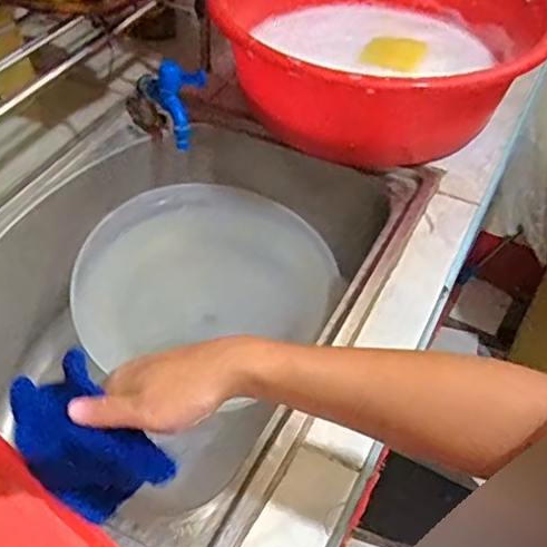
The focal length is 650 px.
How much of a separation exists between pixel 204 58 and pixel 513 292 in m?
1.244

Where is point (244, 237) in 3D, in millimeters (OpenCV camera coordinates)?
(-41, -49, 915)

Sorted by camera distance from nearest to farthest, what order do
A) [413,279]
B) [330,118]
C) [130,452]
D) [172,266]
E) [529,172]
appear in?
[130,452] < [413,279] < [330,118] < [172,266] < [529,172]

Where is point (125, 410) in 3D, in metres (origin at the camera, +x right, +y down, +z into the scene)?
(-0.094, 0.086, 0.398)

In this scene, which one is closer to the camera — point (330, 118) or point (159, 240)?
point (330, 118)

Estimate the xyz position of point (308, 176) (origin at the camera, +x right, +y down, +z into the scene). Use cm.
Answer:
(4.4, -12.6, 87.3)

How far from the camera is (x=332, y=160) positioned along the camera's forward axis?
86.5 centimetres

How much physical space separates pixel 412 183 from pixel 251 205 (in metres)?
0.228

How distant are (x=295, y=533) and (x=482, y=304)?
1.393m

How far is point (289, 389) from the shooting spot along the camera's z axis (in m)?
0.395

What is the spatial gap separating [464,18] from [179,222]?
0.518m

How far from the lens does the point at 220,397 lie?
0.397m

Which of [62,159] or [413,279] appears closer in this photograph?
[413,279]

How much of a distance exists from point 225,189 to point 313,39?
0.269m

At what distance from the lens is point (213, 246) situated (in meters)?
0.915

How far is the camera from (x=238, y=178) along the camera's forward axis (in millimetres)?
947

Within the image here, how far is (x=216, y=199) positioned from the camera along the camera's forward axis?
924 millimetres

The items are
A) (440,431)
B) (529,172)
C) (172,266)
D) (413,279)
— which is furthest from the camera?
(529,172)

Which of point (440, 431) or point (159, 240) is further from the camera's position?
point (159, 240)

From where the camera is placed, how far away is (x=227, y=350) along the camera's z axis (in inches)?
15.70

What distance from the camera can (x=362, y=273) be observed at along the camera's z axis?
28.11 inches

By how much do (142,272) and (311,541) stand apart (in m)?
0.496

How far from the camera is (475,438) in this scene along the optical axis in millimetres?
365
